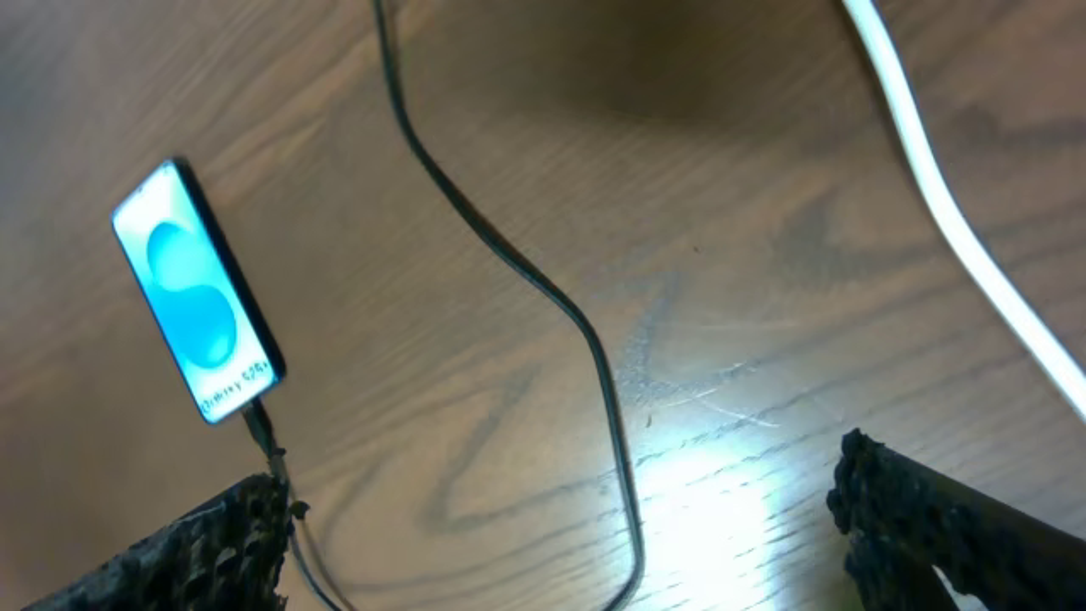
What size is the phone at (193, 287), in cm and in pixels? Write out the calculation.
True size: about 15.7 cm
Endpoints: (143, 182), (248, 400)
Size in pixels = sqrt((248 - 143)^2 + (400 - 182)^2) = 242 px
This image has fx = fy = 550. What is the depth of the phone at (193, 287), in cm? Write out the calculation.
Depth = focal length * true size / size in pixels = 550 * 15.7 / 242 = 35.7 cm
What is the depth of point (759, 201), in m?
0.24
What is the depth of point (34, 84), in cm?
38.9
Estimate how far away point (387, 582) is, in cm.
32.5
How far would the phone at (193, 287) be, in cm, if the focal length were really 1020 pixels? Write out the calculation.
Depth = focal length * true size / size in pixels = 1020 * 15.7 / 242 = 66.2 cm
